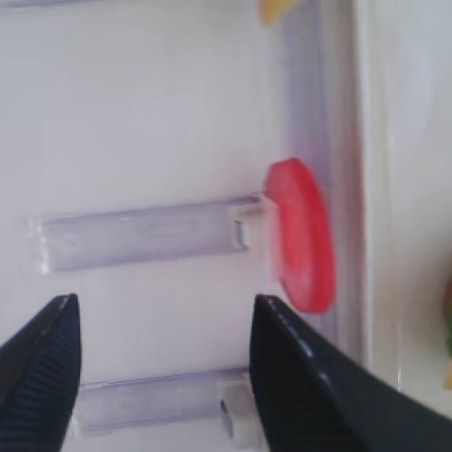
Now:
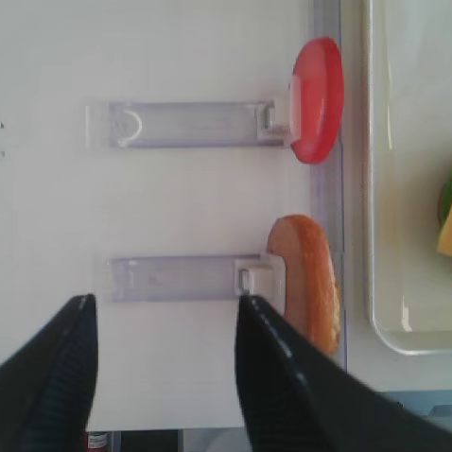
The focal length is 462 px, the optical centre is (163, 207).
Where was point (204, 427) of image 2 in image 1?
out of view
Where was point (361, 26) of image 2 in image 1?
[358, 87]
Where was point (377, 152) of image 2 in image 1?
[377, 240]
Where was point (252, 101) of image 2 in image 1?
[223, 196]
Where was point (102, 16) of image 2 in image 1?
[19, 110]
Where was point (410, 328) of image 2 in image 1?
hidden
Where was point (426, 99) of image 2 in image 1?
[439, 169]
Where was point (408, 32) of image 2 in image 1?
[420, 85]
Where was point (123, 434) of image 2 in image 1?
out of view
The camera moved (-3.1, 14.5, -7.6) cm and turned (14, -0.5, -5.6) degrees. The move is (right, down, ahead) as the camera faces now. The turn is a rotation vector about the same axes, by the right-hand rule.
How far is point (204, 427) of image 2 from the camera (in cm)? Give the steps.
In image 1: out of view, so can't triangulate
Depth ~ 34.6 cm
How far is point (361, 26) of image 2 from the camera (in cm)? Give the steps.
In image 1: (358, 87)
Lens distortion: small
Corrected for the turn = (358, 87) rotated by (-14, 0.5, 5.6) degrees = (362, 221)
Disparity in y = 221 - 26 = 195 px
Pixels from centre = 221 - 207 = 14 px
Depth = (focal length * move down - pixels from centre * move ahead) / disparity = (462 * 14.5 - 14 * (-7.6)) / 195 = (6699 - (-106.4)) / 195 = 6805.4 / 195 = 34.9 cm
